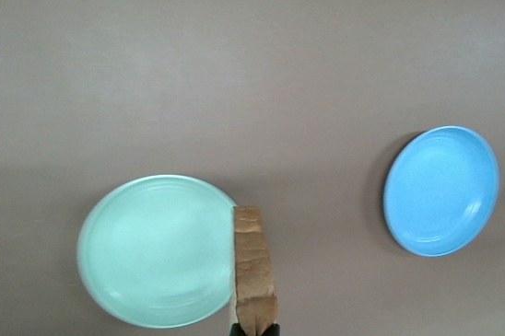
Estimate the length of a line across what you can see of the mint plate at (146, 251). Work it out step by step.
Real size: about 19.7 cm
Opposite edges: (152, 328), (158, 175)
Size in the image = sqrt((158 - 152)^2 + (328 - 175)^2) = 153 px
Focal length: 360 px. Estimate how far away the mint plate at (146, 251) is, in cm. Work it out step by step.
Depth = focal length * real size / size in the image = 360 * 19.7 / 153 = 46.4 cm
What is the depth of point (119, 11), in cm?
38.7
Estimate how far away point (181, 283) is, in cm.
47.3
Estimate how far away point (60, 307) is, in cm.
44.1
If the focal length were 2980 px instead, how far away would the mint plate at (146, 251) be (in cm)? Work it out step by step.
Depth = focal length * real size / size in the image = 2980 * 19.7 / 153 = 383.7 cm
